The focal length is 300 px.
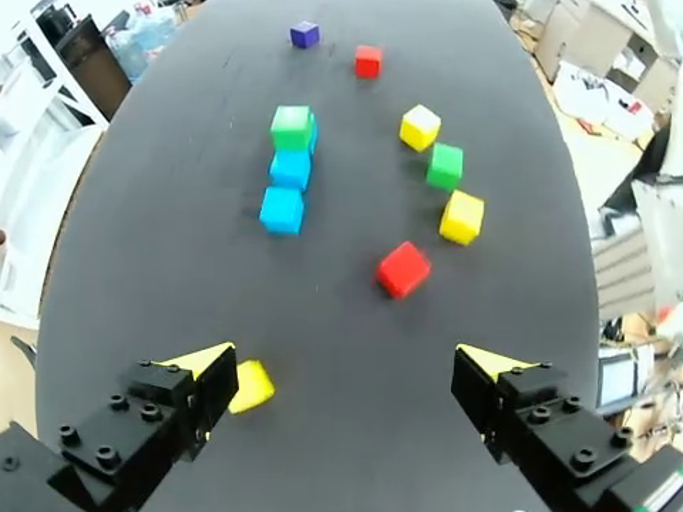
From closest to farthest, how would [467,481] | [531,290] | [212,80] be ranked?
[467,481] < [531,290] < [212,80]

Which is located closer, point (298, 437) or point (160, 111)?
point (298, 437)

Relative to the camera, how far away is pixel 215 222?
0.916ft

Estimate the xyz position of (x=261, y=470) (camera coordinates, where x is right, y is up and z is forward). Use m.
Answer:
(-0.070, -0.189, 0.207)

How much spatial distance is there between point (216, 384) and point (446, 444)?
0.215 metres

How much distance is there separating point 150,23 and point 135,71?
35.7 cm

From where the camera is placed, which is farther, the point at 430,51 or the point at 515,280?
the point at 430,51

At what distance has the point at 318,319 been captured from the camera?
25.0 cm

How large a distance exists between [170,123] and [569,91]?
2017mm

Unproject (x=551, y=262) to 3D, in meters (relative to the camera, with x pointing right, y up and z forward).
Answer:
(0.218, -0.010, 0.257)

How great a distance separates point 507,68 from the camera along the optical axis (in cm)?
35.3

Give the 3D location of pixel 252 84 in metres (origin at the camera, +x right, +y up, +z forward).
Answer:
(-0.120, 0.228, 0.341)

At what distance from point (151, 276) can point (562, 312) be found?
42.1 centimetres

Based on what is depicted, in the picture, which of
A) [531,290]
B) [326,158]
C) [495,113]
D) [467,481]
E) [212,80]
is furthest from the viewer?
[212,80]

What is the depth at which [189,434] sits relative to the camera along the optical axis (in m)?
0.066

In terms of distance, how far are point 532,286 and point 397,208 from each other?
15.8 cm

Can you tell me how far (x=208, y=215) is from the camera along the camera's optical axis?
28.2cm

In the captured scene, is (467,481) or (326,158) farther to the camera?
(326,158)

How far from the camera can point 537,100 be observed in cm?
33.2

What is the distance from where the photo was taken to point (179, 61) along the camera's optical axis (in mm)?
374

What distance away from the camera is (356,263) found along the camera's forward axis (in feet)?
0.865

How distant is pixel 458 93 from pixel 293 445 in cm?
43.7

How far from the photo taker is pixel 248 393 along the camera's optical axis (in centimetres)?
20.4
